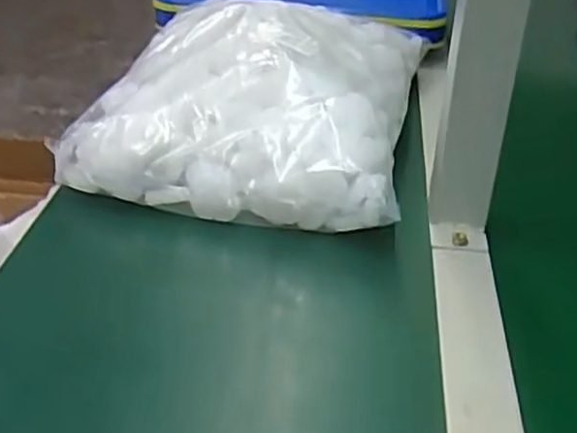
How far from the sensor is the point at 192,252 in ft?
1.76

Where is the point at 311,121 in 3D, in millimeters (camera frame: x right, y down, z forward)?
(17, -69, 533)

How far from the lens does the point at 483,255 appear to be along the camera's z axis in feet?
1.74

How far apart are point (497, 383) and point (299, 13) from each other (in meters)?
0.36

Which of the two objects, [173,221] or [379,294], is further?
[173,221]

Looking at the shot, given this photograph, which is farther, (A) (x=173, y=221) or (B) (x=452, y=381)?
(B) (x=452, y=381)

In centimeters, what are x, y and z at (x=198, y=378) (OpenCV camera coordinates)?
(-7.0, 12.6, 56.1)

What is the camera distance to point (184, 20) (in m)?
0.70

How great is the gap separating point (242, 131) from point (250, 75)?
0.06 meters

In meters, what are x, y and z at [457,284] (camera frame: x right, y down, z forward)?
(0.129, 0.052, 0.562)

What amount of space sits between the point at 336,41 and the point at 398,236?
0.21 m

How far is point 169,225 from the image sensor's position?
1.784 feet

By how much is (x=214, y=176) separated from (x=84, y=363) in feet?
0.70

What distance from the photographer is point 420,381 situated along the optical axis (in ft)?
1.67

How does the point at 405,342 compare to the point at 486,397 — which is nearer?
the point at 405,342

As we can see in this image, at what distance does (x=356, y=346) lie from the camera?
1.619 feet

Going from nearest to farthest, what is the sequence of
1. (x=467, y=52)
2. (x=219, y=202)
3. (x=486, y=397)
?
1. (x=467, y=52)
2. (x=219, y=202)
3. (x=486, y=397)

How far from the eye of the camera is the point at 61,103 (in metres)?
1.87

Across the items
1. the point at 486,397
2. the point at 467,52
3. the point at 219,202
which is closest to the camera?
the point at 467,52

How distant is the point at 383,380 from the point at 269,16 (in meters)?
0.32

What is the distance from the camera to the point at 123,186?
1.769 feet

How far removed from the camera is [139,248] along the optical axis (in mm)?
552

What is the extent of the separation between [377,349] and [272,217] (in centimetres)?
12.3
